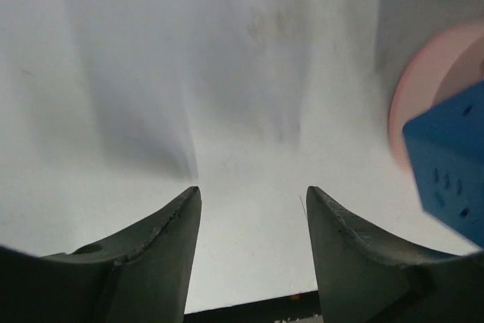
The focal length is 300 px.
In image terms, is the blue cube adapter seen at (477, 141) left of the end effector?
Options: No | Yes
No

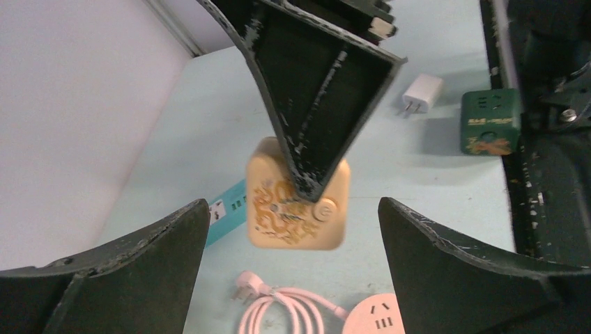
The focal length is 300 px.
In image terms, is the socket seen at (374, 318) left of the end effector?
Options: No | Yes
No

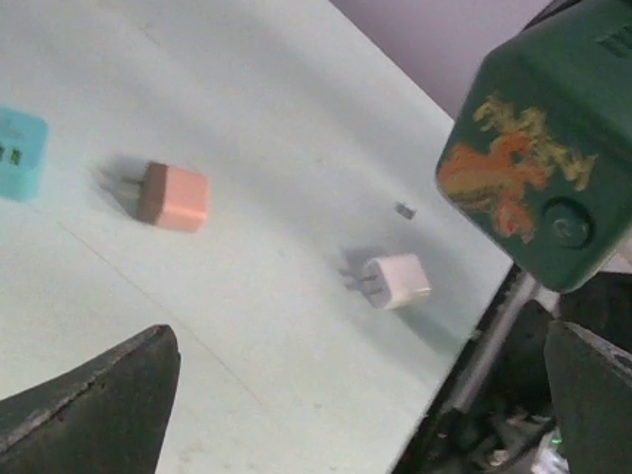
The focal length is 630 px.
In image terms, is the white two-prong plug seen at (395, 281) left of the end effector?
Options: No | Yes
No

